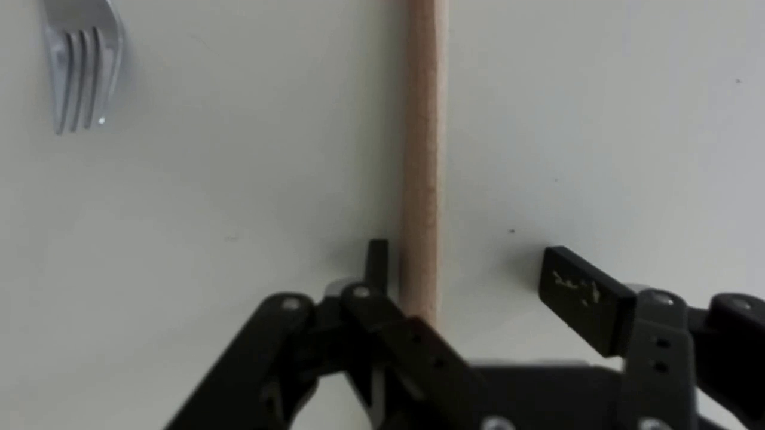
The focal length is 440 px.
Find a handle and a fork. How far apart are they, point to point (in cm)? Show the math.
Handle: at (421, 149), depth ≈ 15.4 cm
Fork: at (83, 66), depth ≈ 15.6 cm
Offset in the image plane ≈ 12.4 cm
Depth offset = 15.6 - 15.4 = 0.2 cm
Total distance = √(offset in the image plane² + depth offset²) = √(12.4² + 0.2²) = 12.4 cm
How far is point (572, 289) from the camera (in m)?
0.14
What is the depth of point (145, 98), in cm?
15.9
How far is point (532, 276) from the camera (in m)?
0.16
